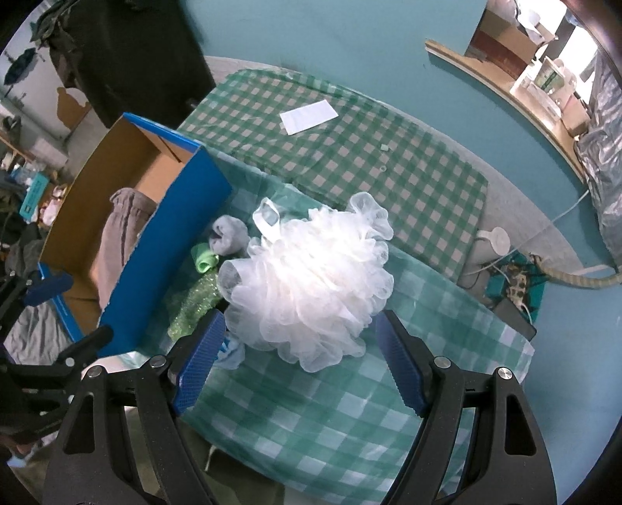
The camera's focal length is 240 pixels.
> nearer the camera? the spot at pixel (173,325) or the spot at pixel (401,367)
The spot at pixel (401,367).
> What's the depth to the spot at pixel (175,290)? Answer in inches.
12.2 in.
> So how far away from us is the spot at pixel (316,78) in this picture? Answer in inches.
28.6 in.
